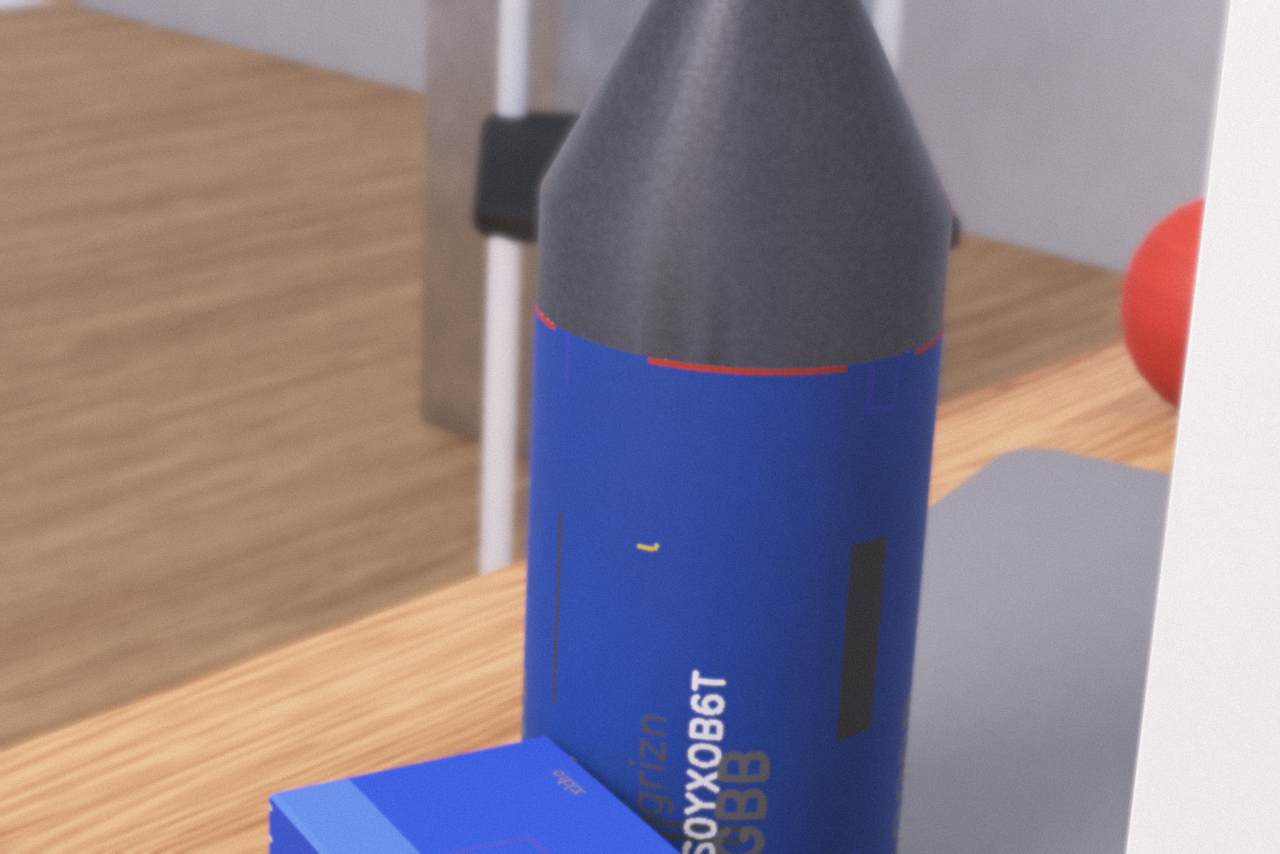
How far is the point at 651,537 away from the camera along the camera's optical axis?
1.178 ft

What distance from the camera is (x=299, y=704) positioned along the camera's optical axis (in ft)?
1.549

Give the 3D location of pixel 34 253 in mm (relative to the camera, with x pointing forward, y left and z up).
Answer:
(3698, 883, 253)

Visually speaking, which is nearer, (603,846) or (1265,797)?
(1265,797)

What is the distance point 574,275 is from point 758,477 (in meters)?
0.038

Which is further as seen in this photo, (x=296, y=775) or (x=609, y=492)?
(x=296, y=775)

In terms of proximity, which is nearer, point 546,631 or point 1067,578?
point 546,631

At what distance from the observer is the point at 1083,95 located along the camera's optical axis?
3.855 metres

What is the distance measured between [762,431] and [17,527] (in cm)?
244.6

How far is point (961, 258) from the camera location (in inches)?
153.70

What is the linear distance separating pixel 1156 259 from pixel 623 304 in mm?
313

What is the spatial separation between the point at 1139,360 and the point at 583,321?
12.41 inches

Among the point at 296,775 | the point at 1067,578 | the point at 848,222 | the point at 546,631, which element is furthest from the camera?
the point at 1067,578

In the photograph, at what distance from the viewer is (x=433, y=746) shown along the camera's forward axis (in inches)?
18.05

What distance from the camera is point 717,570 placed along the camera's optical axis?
1.174 ft

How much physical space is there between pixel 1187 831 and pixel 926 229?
0.384ft

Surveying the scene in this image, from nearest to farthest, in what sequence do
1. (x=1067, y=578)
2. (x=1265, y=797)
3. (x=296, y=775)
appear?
(x=1265, y=797)
(x=296, y=775)
(x=1067, y=578)

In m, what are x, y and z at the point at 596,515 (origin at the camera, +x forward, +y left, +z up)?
(0.363, 0.006, -0.013)

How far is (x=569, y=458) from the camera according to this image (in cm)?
36.5

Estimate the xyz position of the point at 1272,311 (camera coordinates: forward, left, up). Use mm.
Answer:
(243, -61, 11)

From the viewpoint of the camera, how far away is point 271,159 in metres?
4.309

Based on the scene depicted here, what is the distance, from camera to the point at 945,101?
13.235 feet

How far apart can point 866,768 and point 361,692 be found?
132 mm
